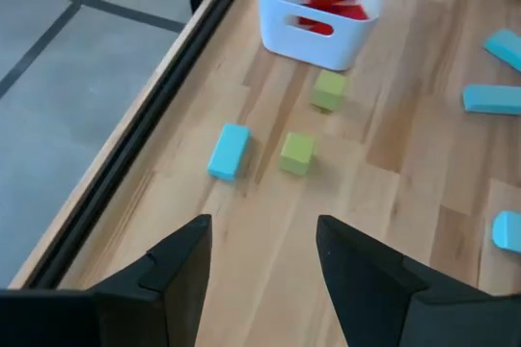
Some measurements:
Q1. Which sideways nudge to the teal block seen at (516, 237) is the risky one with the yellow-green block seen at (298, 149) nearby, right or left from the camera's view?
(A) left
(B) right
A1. (A)

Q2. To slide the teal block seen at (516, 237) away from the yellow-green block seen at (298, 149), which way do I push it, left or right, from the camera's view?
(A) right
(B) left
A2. (A)

